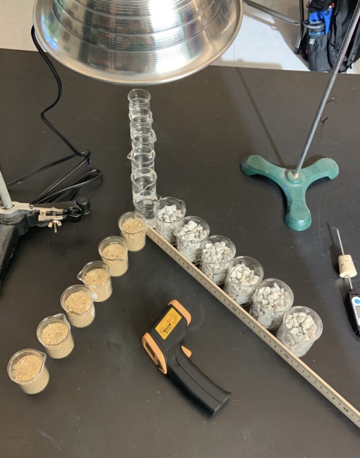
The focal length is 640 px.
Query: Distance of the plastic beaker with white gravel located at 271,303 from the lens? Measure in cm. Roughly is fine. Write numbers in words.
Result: eighty-six centimetres
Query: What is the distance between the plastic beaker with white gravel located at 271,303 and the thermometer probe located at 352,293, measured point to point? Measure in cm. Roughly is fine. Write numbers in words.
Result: twelve centimetres
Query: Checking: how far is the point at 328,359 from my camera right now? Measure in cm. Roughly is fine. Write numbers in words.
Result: eighty-five centimetres
